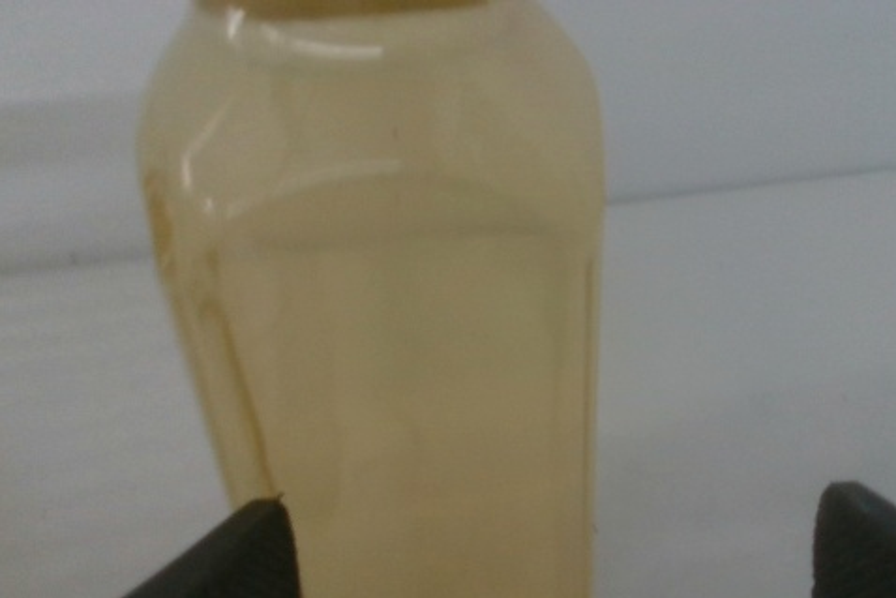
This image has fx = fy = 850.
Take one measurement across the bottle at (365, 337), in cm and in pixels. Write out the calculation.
Physical span ≈ 14.7 cm
Edges: (180, 337), (595, 337)
Apparent span = 595 - 180 = 415 px
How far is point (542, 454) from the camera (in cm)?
25.1
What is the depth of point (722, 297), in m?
0.314
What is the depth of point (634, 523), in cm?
22.8
